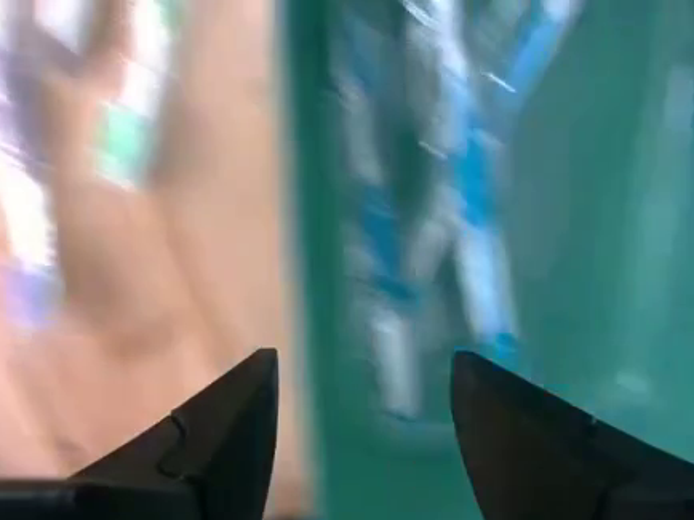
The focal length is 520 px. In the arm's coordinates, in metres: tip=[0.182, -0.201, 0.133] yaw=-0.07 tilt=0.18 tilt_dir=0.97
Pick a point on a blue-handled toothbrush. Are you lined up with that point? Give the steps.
Blue-handled toothbrush: at (483, 276)
Going straight down, the gripper lands at: (313, 279)
Gap right in the image ≈ 0.081 m
Gap up in the image ≈ 0.001 m
Image right, in the arm's axes = (cos(yaw), sin(yaw)) = (cos(-0.07), sin(-0.07)) = (0.998, -0.070)
Image up, in the arm's axes = (-sin(yaw), cos(yaw)) = (0.070, 0.998)
Move = gap right · image right + gap up · image up = 0.081 · (0.998, -0.070) + 0.001 · (0.070, 0.998) = (0.081, -0.005) m
New position = tip + move = (0.182, -0.201) + (0.081, -0.005) = (0.263, -0.206) m
Distance to move = √(0.081² + (-0.005)²) = 0.081 m
Lined up (within 0.02 m)? 0.081 ≥ 0.02, so no
